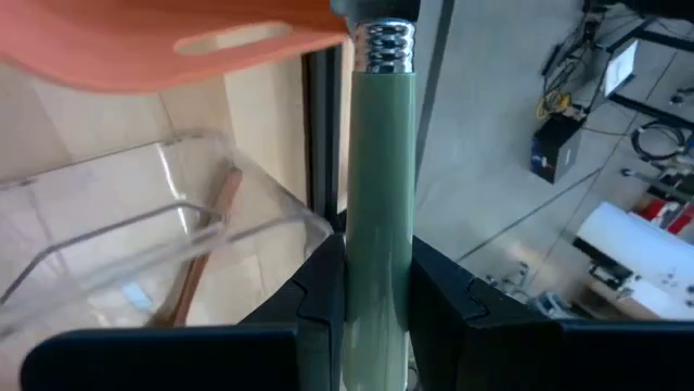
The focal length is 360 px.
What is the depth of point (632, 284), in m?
4.988
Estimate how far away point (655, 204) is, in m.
4.827
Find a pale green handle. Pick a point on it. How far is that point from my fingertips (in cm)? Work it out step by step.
Where the fingertips would meet: at (379, 254), depth ~ 10.9 cm
Pale green handle: at (378, 206), depth ~ 8.4 cm
Forward = object depth - fingertip depth = 8.4 - 10.9 = -2.5 cm
Right of the fingertips ~ -0.3 cm
Down from the fingertips ~ -1.5 cm
Total distance = sqrt(forward**2 + right**2 + down**2) = sqrt((-2.5)**2 + (-0.3)**2 + (-1.5)**2) = 2.9 cm
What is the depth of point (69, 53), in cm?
10.6
